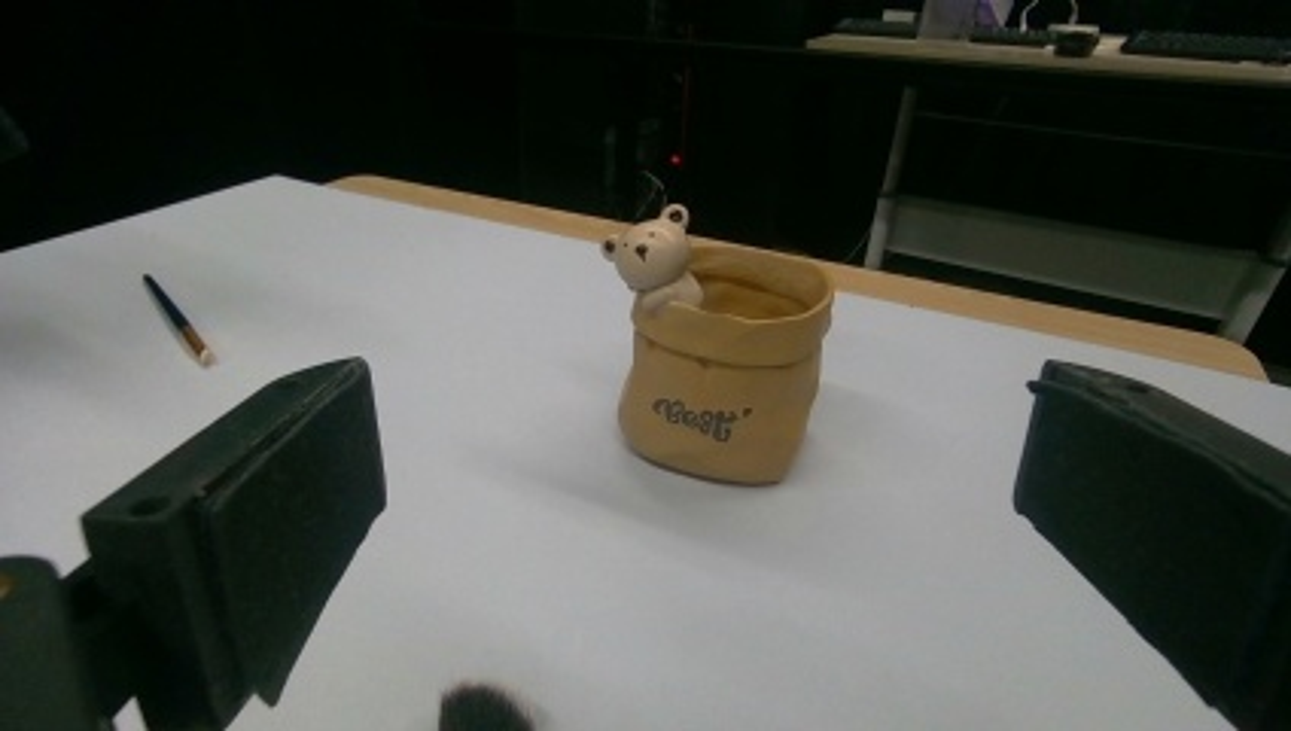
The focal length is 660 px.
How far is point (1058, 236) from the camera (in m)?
1.48
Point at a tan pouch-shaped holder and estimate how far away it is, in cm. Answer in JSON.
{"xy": [729, 373], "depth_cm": 24.0}
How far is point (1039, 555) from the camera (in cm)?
23.8
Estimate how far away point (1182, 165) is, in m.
1.32
